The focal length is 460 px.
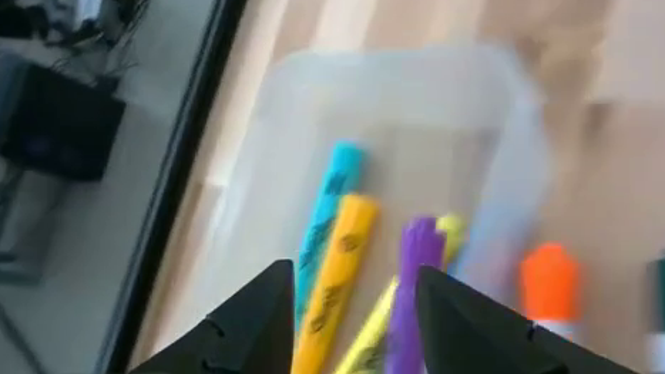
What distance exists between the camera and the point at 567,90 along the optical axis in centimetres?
20.4

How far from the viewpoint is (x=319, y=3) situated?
0.33 metres

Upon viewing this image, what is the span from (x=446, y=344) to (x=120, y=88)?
294.4cm

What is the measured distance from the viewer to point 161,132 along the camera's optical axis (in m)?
2.24

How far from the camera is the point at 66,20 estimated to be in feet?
9.24

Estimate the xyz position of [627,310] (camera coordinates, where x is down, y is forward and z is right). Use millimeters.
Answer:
(45, 168, 106)

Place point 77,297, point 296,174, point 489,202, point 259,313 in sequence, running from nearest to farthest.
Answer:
point 259,313 → point 489,202 → point 296,174 → point 77,297

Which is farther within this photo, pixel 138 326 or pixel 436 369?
pixel 138 326

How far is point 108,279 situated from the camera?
216.2cm

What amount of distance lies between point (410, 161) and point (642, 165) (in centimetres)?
10.1

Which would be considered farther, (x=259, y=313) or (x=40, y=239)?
(x=40, y=239)

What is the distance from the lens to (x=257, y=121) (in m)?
0.34

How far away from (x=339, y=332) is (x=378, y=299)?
2.6 cm

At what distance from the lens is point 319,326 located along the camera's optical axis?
0.23 metres

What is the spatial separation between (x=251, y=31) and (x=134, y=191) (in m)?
2.09

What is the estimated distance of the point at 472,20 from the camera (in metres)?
0.25

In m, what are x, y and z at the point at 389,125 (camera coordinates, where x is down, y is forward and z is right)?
(-0.034, 0.259, 0.031)

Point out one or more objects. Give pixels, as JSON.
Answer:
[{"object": "clear bin", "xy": [496, 103]}]
